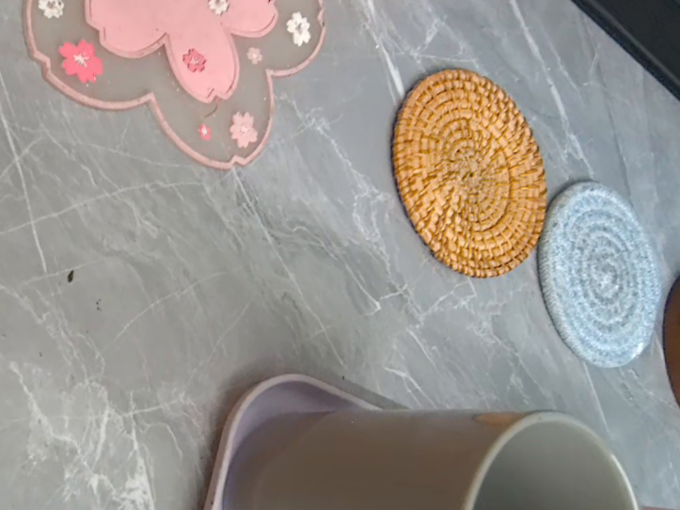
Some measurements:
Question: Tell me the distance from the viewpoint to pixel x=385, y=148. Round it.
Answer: 0.36 m

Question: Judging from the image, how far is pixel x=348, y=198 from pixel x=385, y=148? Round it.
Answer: 0.04 m

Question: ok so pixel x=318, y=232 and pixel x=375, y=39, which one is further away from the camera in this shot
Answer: Pixel x=375, y=39

